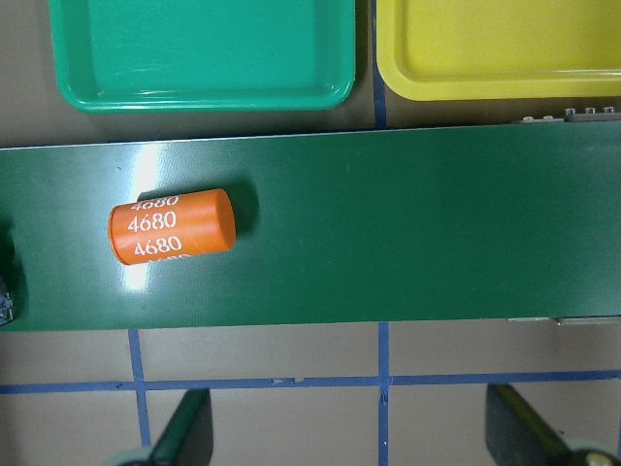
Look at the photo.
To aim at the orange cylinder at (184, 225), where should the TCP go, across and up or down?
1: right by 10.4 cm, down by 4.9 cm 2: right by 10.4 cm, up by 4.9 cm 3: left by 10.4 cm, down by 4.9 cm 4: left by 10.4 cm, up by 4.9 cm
4

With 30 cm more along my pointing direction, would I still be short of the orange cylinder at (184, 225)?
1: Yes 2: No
2

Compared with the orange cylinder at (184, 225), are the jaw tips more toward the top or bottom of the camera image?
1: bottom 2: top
1

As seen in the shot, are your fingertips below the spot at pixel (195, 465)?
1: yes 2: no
2

